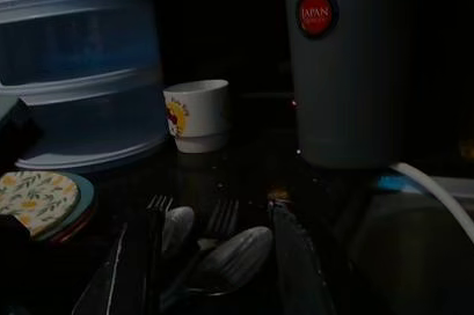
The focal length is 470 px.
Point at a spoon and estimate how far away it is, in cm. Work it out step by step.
Location: (231, 266)
Opposite edges: (206, 257), (231, 292)
Size in the image = sqrt((231 - 206)^2 + (292 - 257)^2) = 43 px
Real size ≈ 2.9 cm
Depth = focal length * real size / size in the image = 470 * 2.9 / 43 = 31.7 cm
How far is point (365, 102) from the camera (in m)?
0.46
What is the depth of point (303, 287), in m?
0.09
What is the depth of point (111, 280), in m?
0.08
